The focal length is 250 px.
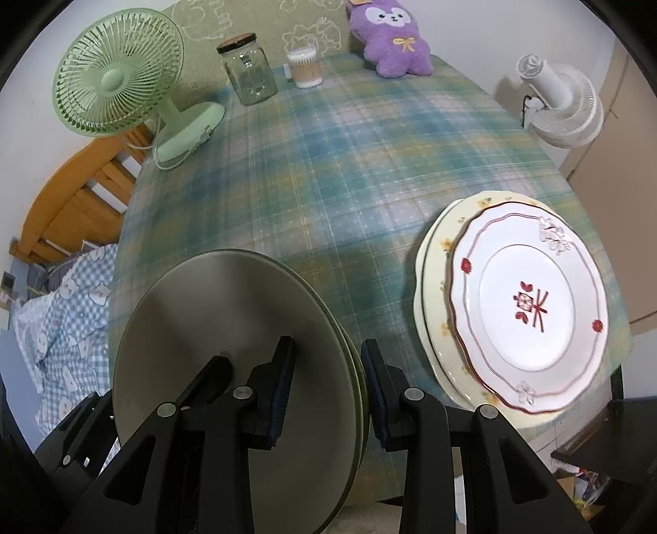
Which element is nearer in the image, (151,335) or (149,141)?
(151,335)

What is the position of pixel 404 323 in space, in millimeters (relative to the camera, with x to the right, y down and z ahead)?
(66, 36, 205)

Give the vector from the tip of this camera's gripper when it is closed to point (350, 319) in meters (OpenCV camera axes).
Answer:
(0.019, -0.004, 0.086)

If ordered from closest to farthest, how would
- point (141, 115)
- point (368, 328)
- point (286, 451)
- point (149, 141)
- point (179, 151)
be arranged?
point (286, 451), point (368, 328), point (141, 115), point (179, 151), point (149, 141)

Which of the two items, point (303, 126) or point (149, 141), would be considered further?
point (149, 141)

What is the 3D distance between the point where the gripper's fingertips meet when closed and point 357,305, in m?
0.093

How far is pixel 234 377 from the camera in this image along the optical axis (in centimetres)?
13.1

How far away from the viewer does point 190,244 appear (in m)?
0.275

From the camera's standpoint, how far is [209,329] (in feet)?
0.412

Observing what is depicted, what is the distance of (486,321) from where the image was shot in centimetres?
16.7

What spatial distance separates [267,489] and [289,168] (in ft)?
1.029

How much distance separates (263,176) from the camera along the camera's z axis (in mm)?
291

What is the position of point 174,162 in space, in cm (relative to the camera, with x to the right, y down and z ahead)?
(-26.9, -21.1, 35.3)

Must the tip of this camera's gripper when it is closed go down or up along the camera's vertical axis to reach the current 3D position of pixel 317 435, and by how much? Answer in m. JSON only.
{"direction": "down", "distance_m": 0.035}

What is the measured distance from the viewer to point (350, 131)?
0.978ft

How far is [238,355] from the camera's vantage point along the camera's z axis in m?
0.131

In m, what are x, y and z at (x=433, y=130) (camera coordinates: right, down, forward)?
(0.146, -0.207, 0.280)

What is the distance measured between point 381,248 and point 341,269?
43 mm

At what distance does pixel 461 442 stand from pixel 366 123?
363 mm

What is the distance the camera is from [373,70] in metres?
0.365

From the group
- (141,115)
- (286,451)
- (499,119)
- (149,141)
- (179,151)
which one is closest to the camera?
(286,451)

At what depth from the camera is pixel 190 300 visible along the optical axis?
0.115m

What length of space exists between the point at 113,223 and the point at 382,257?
2.935 feet

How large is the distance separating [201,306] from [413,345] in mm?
163

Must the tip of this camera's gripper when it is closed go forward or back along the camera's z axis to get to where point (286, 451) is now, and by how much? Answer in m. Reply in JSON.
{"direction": "back", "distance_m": 0.022}

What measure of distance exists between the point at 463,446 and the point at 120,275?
423 millimetres

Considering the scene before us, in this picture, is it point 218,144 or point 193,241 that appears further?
point 218,144
